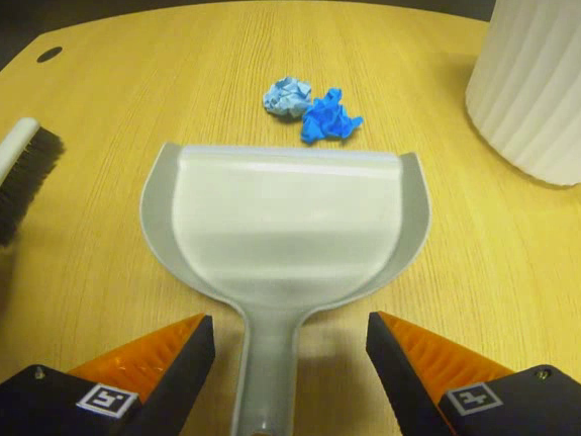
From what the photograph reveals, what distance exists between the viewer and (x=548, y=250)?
221mm

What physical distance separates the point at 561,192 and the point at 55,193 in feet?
1.681

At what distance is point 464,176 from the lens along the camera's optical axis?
263mm

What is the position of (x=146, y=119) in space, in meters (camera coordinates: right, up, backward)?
(-0.152, 0.112, -0.298)

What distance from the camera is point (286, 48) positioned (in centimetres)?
36.6

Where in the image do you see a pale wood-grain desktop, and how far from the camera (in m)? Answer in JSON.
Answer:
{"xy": [529, 265], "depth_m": 0.216}

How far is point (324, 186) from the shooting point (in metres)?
0.248

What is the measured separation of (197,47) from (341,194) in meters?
0.321

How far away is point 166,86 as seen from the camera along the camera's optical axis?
32.7 cm

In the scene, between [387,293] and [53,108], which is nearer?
[387,293]

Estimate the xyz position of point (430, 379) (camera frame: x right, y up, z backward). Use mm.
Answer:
(49, -67, -93)

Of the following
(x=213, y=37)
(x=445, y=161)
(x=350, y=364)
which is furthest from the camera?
(x=213, y=37)

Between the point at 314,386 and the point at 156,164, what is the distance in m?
0.207

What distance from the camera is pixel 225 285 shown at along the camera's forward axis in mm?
210

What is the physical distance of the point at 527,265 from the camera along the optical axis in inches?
8.53

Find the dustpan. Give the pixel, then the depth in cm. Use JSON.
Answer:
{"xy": [287, 225], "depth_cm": 23.4}

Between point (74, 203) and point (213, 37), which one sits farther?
point (213, 37)

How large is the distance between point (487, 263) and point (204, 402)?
0.770 ft

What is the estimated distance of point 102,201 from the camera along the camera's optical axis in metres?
0.248

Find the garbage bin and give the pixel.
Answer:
[575, 68]
